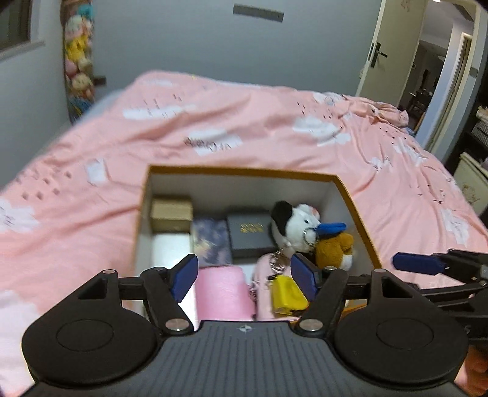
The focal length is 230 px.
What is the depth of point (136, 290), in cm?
8.7
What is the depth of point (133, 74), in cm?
156.1
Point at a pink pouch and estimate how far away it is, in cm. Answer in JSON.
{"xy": [221, 287], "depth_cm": 29.6}
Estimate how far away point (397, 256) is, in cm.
18.4
